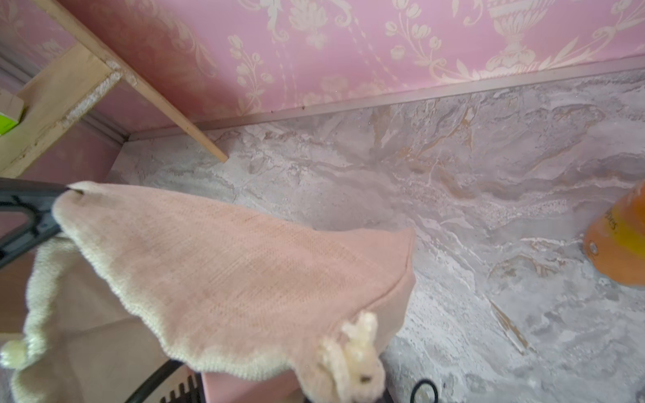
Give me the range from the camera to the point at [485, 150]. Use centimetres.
Around 36.1 centimetres

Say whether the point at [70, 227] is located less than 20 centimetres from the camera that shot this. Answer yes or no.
Yes

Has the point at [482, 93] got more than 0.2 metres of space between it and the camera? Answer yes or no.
Yes

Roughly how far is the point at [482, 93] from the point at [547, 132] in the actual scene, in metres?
Around 0.104 metres

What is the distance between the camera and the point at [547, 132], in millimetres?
Around 340 millimetres

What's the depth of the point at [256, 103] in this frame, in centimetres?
Around 56.2 centimetres

